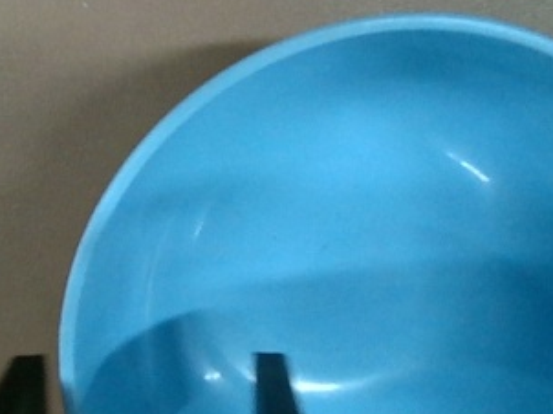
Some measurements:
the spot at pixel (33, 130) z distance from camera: 0.175 metres.
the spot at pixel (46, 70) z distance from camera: 0.171 metres.
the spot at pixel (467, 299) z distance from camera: 0.197 metres.
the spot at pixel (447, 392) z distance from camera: 0.199 metres.
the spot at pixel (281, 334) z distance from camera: 0.194 metres.
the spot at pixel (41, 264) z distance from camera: 0.185 metres.
